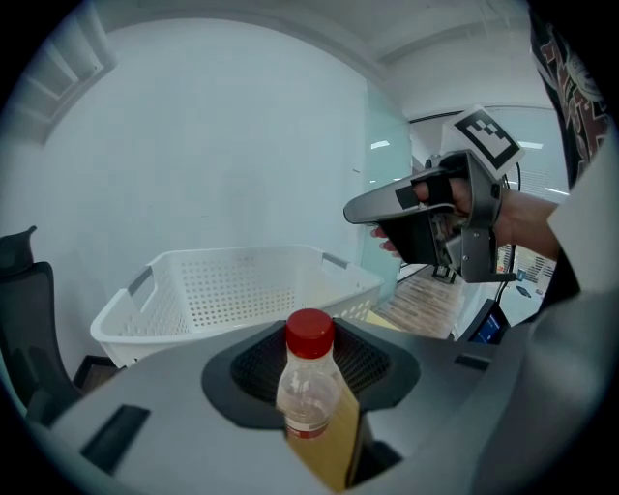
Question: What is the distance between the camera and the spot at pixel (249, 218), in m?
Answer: About 0.761 metres from the camera.

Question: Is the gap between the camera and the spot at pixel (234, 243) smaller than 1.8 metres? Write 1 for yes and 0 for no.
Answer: 1

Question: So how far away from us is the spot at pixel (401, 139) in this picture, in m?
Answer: The camera is 1.285 metres from the spot at pixel (401, 139).

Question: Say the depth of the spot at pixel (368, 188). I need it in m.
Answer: That's 1.194 metres.

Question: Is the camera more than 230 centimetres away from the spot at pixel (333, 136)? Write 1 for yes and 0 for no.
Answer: 0

